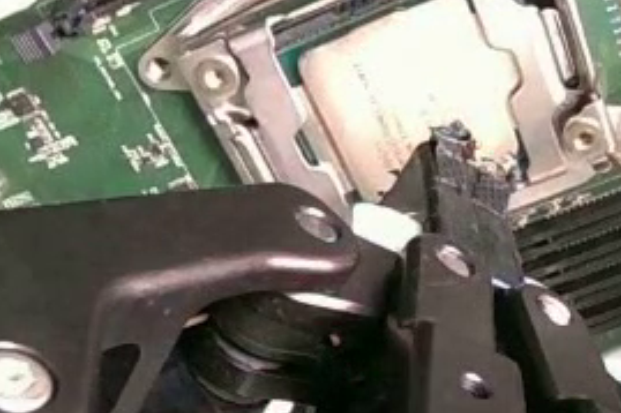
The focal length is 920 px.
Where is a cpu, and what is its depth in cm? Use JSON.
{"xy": [391, 88], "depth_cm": 19.8}
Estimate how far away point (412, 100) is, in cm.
19.9
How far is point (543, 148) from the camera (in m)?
0.21
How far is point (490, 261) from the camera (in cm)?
14.0
